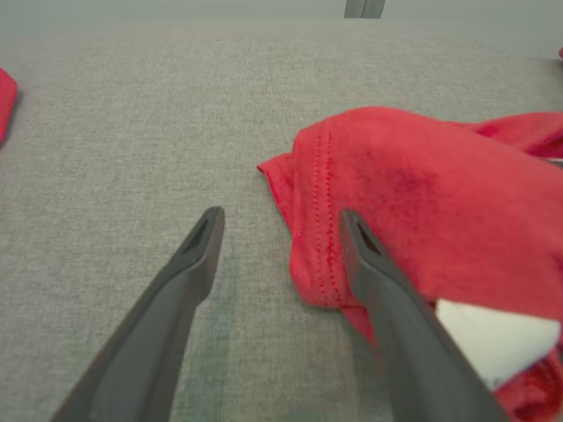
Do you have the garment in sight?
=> yes
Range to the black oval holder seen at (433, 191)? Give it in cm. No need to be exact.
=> no black oval holder in view
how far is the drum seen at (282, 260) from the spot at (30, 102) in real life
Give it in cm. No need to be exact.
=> not in this picture
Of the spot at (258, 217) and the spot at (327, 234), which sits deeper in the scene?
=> the spot at (258, 217)
